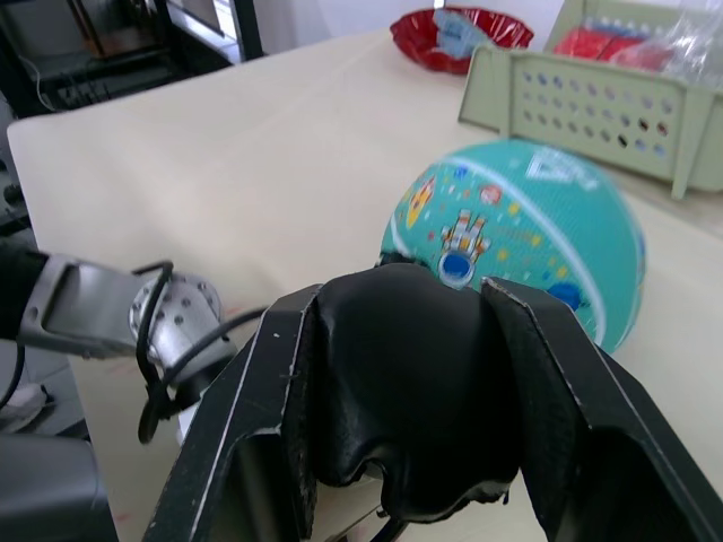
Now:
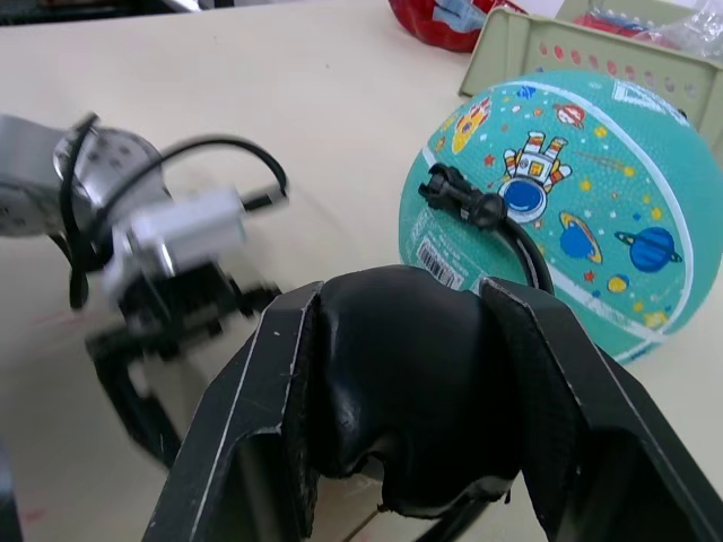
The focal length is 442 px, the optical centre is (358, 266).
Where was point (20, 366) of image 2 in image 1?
[107, 407]
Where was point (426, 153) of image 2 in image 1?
[393, 221]
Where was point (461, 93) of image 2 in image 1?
[460, 119]
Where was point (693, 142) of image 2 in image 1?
[596, 206]
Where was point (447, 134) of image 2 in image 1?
[404, 209]
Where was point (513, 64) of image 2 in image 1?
[501, 93]
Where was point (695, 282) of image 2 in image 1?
[609, 318]
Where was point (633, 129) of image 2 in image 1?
[541, 202]
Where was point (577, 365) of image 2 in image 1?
on the gripper
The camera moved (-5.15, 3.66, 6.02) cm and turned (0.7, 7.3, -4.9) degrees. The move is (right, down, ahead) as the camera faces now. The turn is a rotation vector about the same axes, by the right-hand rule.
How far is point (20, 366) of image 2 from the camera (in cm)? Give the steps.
In image 1: (107, 407)
Lens distortion: small
Without the rotation = (107, 407) rotated by (-0.7, -7.3, 4.9) degrees = (12, 399)
Parallax in y = 399 - 366 = 33 px
Pixels from centre = 399 - 266 = 133 px
Depth = (focal length * move down - pixels from centre * move ahead) / parallax = (442 * 3.66 - 133 * 6.02) / 33 = (1617.72 - 800.66) / 33 = 817.06 / 33 = 24.8 cm
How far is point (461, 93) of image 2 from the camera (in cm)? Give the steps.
In image 1: (460, 119)
Lens distortion: small
Without the rotation = (460, 119) rotated by (-0.7, -7.3, 4.9) degrees = (413, 135)
Parallax in x = 413 - 461 = -48 px
Pixels from centre = 413 - 358 = 55 px
Depth = (focal length * move right - pixels from centre * move ahead) / parallax = (442 * (-5.15) - 55 * 6.02) / (-48) = (-2276.3 - 331.1) / (-48) = -2607.4 / (-48) = 54.3 cm
